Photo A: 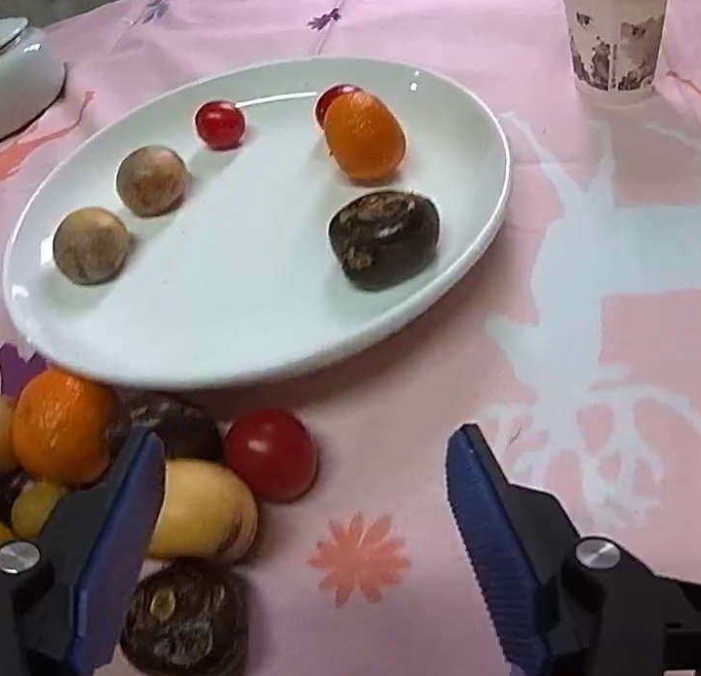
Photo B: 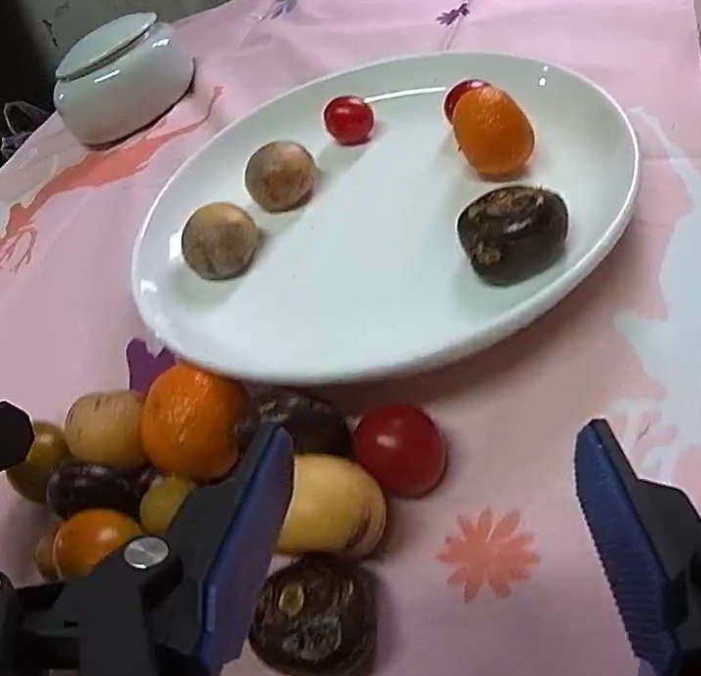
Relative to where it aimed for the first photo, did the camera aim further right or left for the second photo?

Left

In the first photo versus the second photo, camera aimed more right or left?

Right

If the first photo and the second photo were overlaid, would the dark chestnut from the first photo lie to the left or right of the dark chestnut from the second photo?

Left

